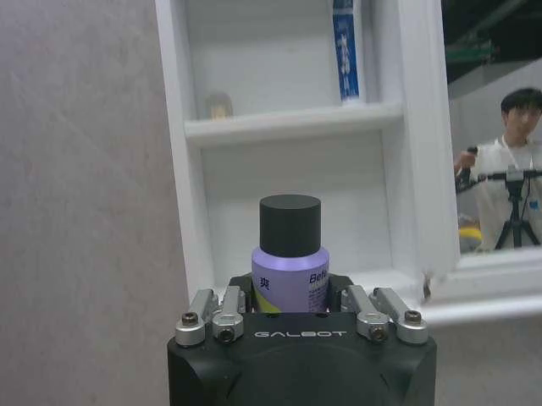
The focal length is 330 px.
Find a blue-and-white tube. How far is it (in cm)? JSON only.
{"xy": [343, 14], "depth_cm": 42.1}
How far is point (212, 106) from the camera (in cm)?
43.7
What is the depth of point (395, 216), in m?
0.453
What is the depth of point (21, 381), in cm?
49.4
